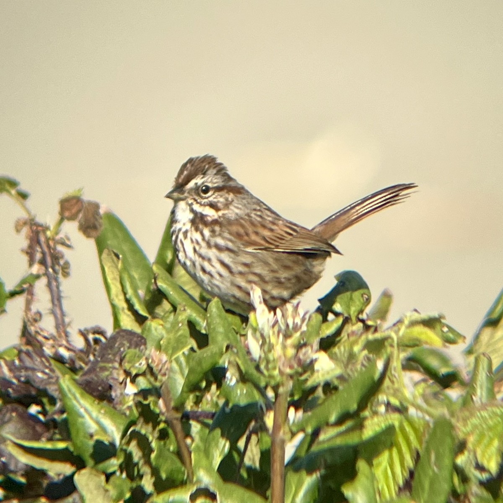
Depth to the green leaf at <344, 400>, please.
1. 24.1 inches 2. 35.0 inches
1
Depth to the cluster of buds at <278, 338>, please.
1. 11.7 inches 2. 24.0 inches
2
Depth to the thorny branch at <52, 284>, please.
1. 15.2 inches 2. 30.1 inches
2
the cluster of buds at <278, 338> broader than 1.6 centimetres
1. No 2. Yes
2
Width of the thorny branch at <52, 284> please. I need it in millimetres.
7 millimetres
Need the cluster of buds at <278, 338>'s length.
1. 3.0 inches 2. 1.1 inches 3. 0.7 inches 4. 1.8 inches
4
